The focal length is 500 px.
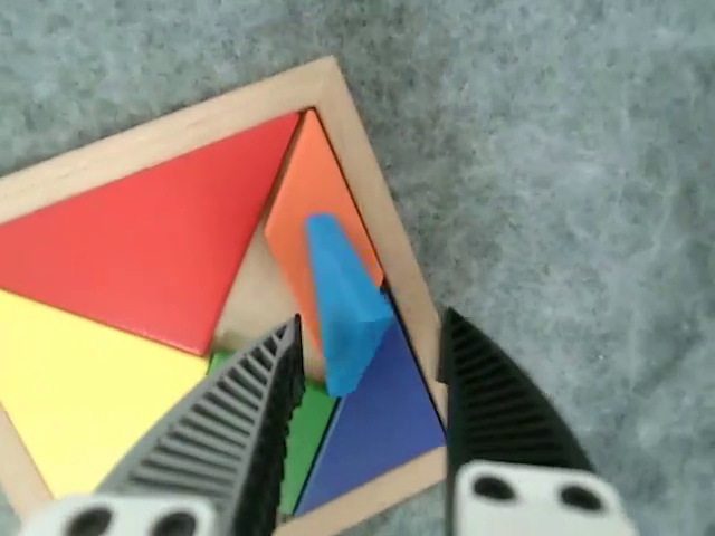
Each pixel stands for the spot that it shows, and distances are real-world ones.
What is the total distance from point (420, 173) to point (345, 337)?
5.8 cm

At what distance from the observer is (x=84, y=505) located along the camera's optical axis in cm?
7.0

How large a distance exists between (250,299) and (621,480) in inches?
5.29

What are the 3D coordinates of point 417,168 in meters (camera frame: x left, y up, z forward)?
(-0.018, 0.030, 0.147)

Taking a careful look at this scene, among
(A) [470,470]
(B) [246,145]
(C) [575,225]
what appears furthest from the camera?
(C) [575,225]

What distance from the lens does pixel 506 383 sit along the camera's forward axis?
99 mm

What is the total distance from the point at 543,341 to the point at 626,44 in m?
0.095

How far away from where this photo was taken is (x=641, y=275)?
0.161 meters

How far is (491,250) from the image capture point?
153 millimetres

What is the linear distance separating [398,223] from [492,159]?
1.45 inches

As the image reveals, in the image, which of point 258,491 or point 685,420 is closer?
point 258,491

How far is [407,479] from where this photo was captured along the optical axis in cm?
14.5

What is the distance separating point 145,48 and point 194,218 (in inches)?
1.86

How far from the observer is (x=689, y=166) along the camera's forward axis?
162 mm

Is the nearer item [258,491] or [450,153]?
[258,491]

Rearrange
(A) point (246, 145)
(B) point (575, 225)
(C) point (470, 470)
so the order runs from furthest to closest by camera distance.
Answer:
(B) point (575, 225)
(A) point (246, 145)
(C) point (470, 470)

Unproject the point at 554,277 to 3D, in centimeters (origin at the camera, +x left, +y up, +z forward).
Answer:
(-6.1, -0.2, 15.7)

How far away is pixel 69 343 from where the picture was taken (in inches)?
5.02

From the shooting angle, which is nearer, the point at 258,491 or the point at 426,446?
the point at 258,491

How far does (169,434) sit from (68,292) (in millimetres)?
61

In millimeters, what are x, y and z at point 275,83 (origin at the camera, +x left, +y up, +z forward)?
(21, 48, 130)

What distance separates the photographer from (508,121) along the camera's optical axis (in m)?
0.151

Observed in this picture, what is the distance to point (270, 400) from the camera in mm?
96
